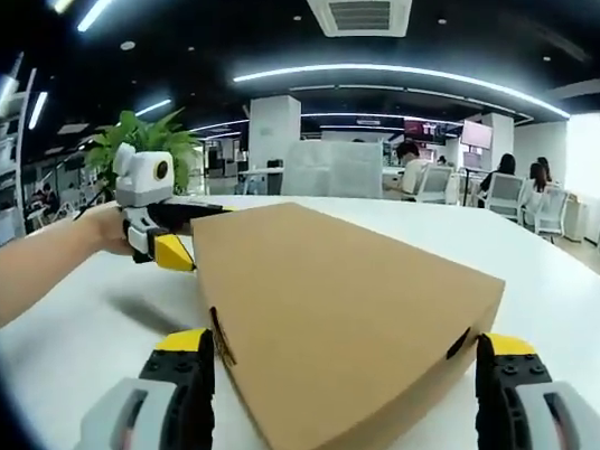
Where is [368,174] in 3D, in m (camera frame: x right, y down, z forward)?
(0.290, -0.220, 0.962)

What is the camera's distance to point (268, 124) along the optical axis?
4.808 meters

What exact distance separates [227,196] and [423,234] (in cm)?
83.2

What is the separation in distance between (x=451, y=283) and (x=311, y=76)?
4.644m

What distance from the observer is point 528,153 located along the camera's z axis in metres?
3.351

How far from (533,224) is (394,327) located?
9.475 ft

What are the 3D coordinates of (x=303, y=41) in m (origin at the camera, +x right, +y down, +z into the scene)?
(-0.061, -2.426, 2.438)

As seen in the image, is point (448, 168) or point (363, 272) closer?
point (363, 272)

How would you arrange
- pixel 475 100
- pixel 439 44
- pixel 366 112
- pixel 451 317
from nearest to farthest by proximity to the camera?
pixel 451 317 → pixel 439 44 → pixel 475 100 → pixel 366 112

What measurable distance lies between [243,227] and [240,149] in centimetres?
527.6

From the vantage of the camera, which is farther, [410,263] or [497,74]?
[497,74]

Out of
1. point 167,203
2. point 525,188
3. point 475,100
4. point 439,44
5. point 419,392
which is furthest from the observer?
point 475,100

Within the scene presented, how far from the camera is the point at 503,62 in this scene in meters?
1.755

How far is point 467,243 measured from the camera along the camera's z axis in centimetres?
41.1

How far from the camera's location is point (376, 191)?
3.124ft

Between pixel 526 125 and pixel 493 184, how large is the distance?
13.772 feet

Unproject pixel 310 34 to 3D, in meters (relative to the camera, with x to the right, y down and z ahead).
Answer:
(0.016, -2.383, 2.230)

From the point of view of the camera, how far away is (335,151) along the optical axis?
39.50 inches

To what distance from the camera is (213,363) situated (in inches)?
3.71

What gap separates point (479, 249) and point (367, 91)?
507.3 cm

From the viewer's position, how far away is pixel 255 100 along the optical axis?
15.290 feet

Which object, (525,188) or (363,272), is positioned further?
(525,188)

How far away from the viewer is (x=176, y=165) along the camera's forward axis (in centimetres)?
57.6
